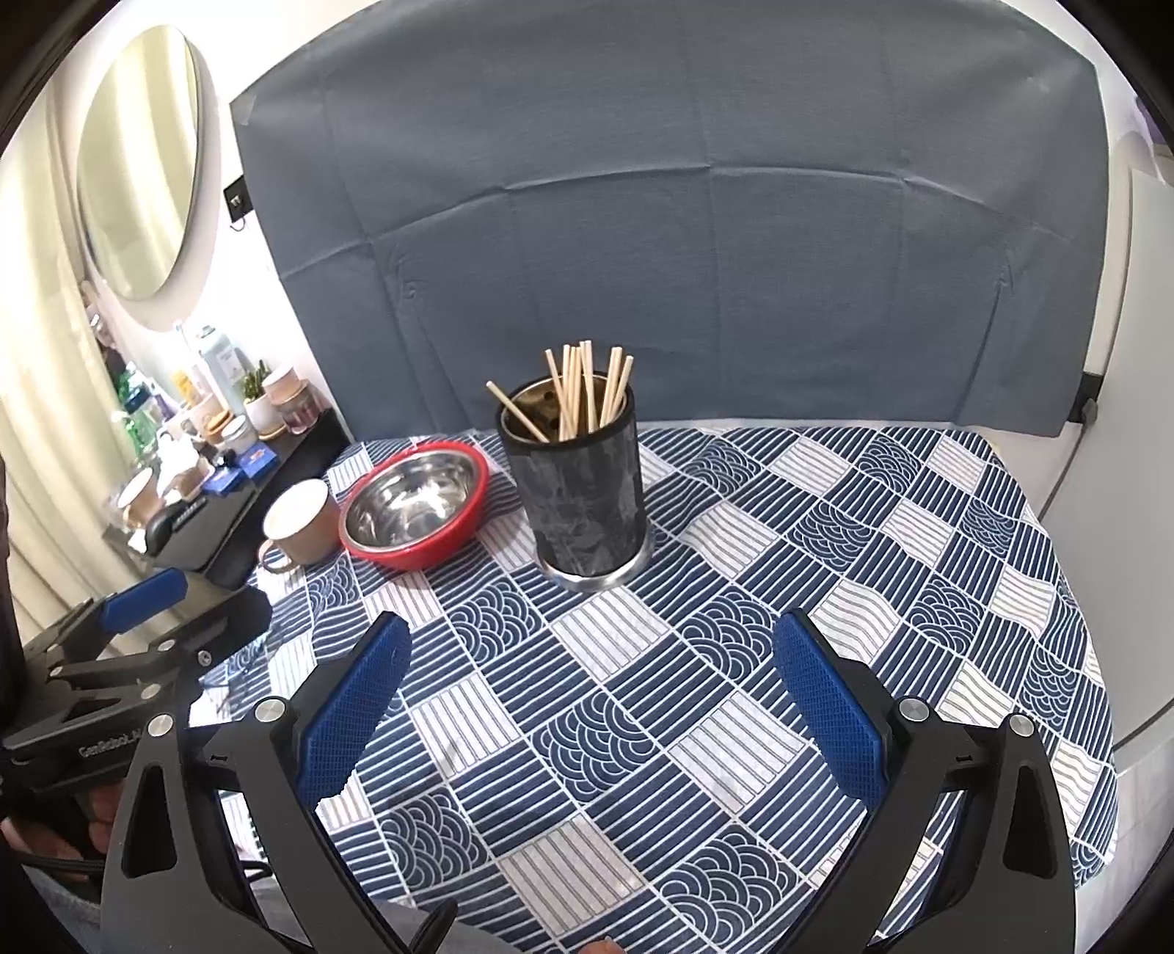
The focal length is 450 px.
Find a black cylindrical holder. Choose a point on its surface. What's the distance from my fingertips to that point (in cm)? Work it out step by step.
Where the fingertips would meet: at (588, 613), depth ≈ 12.9 cm
Black cylindrical holder: at (580, 488), depth ≈ 33.0 cm
Ahead = object depth − fingertip depth = 33.0 − 12.9 = 20.1 cm
Right of the fingertips ≈ -0.4 cm
Down from the fingertips ≈ -3.7 cm
Distance = √(ahead² + right² + down²) = √(20.1² + (-0.4)² + (-3.7)²) = 20.4 cm
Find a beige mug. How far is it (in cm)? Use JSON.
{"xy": [299, 525], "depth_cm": 44.5}
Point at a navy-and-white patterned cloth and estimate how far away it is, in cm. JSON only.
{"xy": [580, 770], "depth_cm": 28.3}
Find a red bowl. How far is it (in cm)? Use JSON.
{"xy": [434, 548], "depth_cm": 40.9}
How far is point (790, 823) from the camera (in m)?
0.22
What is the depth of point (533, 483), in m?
0.33
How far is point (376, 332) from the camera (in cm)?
54.1
